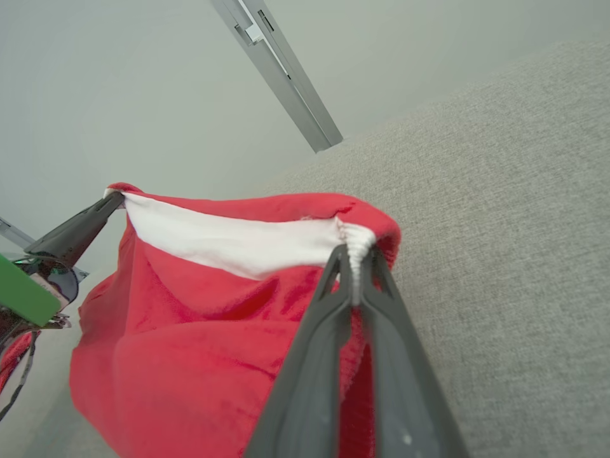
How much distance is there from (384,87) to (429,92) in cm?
8.2

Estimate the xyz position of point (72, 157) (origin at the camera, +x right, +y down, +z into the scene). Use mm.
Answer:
(-551, -171, 808)

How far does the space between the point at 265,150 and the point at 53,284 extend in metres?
0.49

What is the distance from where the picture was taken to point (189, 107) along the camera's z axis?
2.163 ft

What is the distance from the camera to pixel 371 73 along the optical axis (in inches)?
21.34

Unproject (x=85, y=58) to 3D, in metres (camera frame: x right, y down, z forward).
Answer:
(-0.417, -0.325, 0.636)

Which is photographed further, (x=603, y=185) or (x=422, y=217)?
(x=422, y=217)

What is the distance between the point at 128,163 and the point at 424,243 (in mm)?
805

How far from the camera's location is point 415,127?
0.25 metres

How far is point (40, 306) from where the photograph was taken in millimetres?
226

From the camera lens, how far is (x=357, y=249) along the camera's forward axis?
0.314ft

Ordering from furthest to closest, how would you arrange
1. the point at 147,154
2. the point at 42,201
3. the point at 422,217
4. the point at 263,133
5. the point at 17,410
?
the point at 42,201
the point at 147,154
the point at 263,133
the point at 17,410
the point at 422,217

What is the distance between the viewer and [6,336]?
22.4 centimetres

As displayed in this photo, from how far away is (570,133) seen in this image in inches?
5.82

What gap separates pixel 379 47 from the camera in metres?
0.51

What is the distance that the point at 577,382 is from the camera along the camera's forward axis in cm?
8.5

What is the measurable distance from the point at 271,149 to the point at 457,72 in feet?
1.28

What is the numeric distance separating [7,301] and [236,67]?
20.01 inches

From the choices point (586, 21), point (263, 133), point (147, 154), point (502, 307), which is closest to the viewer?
point (502, 307)

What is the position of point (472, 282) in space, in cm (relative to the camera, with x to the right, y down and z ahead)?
(7.1, 2.3, 12.5)

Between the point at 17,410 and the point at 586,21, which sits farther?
the point at 586,21

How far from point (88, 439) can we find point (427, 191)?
0.26m

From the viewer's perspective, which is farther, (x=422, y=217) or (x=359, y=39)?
(x=359, y=39)
